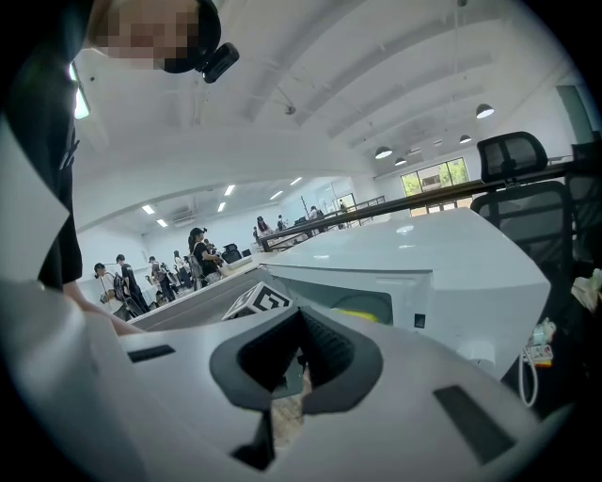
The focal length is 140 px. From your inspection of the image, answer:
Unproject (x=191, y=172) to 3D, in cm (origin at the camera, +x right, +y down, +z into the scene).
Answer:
(-184.9, -108.7, 190.2)

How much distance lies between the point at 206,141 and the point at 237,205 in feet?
8.120

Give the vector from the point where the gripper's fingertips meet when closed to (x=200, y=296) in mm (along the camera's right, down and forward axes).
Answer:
(-201, 67, 138)

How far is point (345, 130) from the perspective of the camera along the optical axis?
3581 mm

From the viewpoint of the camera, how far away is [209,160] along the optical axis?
2090 mm

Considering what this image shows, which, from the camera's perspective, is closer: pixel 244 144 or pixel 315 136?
pixel 244 144

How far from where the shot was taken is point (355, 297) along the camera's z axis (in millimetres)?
396

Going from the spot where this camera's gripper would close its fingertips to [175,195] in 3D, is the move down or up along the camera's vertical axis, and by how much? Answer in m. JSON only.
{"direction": "up", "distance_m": 0.743}

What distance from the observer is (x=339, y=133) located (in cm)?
369.8

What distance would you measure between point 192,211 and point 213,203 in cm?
93.3

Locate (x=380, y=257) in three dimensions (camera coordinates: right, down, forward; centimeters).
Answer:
(9.5, 2.4, 15.8)

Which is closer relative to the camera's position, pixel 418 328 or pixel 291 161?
pixel 418 328

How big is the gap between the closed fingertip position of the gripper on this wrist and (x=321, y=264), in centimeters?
11.0

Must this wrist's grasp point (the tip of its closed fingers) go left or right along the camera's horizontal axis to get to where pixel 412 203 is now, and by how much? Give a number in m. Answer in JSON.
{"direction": "right", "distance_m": 0.702}

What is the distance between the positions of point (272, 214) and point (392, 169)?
5.005 metres

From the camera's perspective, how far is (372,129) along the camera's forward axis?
11.688 feet

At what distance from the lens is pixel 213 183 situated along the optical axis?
84.29 inches

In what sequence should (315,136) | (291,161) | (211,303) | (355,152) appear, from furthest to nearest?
(355,152), (315,136), (291,161), (211,303)

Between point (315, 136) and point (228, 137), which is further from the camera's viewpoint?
point (315, 136)

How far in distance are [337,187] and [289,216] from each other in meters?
1.898

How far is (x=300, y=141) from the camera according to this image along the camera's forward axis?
3395 millimetres

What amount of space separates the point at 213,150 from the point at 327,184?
141.09 inches

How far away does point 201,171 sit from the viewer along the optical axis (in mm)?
2010

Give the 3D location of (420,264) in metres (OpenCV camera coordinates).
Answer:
(0.112, 0.025, 0.110)

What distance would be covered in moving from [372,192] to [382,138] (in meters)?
1.975

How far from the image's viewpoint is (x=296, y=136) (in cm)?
333.0

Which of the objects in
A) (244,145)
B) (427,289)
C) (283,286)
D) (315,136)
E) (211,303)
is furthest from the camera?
(315,136)
